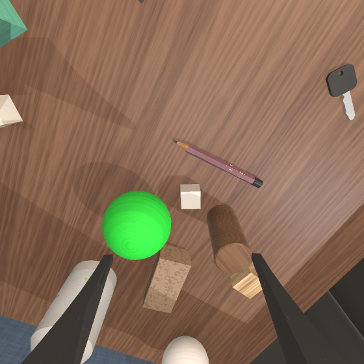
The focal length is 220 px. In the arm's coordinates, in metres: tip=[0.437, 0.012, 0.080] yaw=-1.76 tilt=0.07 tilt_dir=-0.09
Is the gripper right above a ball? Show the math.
Ball: pixel (136, 225)
Where the gripper would land: (182, 192)
Gap right in the image ≈ -0.039 m
Gap up in the image ≈ -0.011 m
Image right, in the arm's axes = (cos(yaw), sin(yaw)) = (cos(-1.76), sin(-1.76)) = (-0.188, -0.982)
Image up, in the arm's axes = (-sin(yaw), cos(yaw)) = (0.982, -0.188)
Move = gap right × image right + gap up × image up = -0.039 × (-0.188, -0.982) + (-0.011) × (0.982, -0.188) = (-0.003, 0.040) m
New position = tip + move = (0.437, 0.012) + (-0.003, 0.040) = (0.434, 0.052) m
Distance to move = √((-0.003)² + 0.040²) = 0.040 m
Lined up (within 0.02 m)? 0.040 ≥ 0.02, so no
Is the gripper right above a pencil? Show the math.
Pencil: pixel (220, 163)
Where the gripper would land: (182, 192)
Gap right in the image ≈ 0.039 m
Gap up in the image ≈ 0.026 m
Image right, in the arm's axes = (cos(yaw), sin(yaw)) = (cos(-1.76), sin(-1.76)) = (-0.188, -0.982)
Image up, in the arm's axes = (-sin(yaw), cos(yaw)) = (0.982, -0.188)
Move = gap right × image right + gap up × image up = 0.039 × (-0.188, -0.982) + 0.026 × (0.982, -0.188) = (0.018, -0.043) m
New position = tip + move = (0.437, 0.012) + (0.018, -0.043) = (0.455, -0.031) m
Distance to move = √(0.018² + (-0.043)²) = 0.047 m
Lined up (within 0.02 m)? 0.047 ≥ 0.02, so no
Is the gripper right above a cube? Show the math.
Cube: pixel (190, 196)
Where the gripper would land: (182, 192)
Gap right in the image ≈ 0.009 m
Gap up in the image ≈ -0.004 m
Image right, in the arm's axes = (cos(yaw), sin(yaw)) = (cos(-1.76), sin(-1.76)) = (-0.188, -0.982)
Image up, in the arm's axes = (-sin(yaw), cos(yaw)) = (0.982, -0.188)
Move = gap right × image right + gap up × image up = 0.009 × (-0.188, -0.982) + (-0.004) × (0.982, -0.188) = (-0.006, -0.008) m
New position = tip + move = (0.437, 0.012) + (-0.006, -0.008) = (0.431, 0.004) m
Distance to move = √((-0.006)² + (-0.008)²) = 0.010 m
Lined up (within 0.02 m)? 0.010 < 0.02, so yes
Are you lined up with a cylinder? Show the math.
Cylinder: pixel (228, 240)
Where the gripper would land: (182, 192)
Gap right in the image ≈ 0.039 m
Gap up in the image ≈ -0.025 m
Image right, in the arm's axes = (cos(yaw), sin(yaw)) = (cos(-1.76), sin(-1.76)) = (-0.188, -0.982)
Image up, in the arm's axes = (-sin(yaw), cos(yaw)) = (0.982, -0.188)
Move = gap right × image right + gap up × image up = 0.039 × (-0.188, -0.982) + (-0.025) × (0.982, -0.188) = (-0.032, -0.034) m
New position = tip + move = (0.437, 0.012) + (-0.032, -0.034) = (0.405, -0.022) m
Distance to move = √((-0.032)² + (-0.034)²) = 0.047 m
Lined up (within 0.02 m)? 0.047 ≥ 0.02, so no
